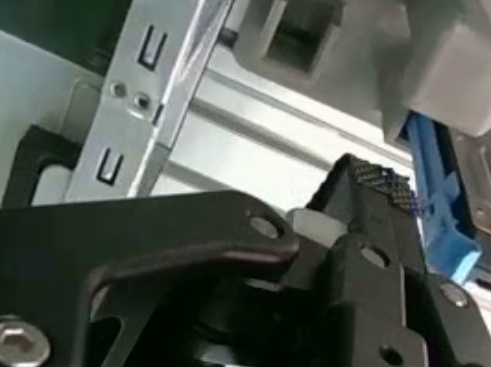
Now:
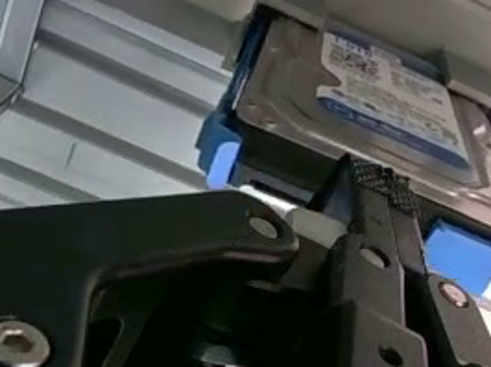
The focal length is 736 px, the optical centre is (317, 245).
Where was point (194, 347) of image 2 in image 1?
on the gripper
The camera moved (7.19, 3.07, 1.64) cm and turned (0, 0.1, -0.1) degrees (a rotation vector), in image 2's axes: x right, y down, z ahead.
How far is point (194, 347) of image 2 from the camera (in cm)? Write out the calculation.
In image 1: it moves with the camera, so can't triangulate
Estimated depth ≈ 10.7 cm
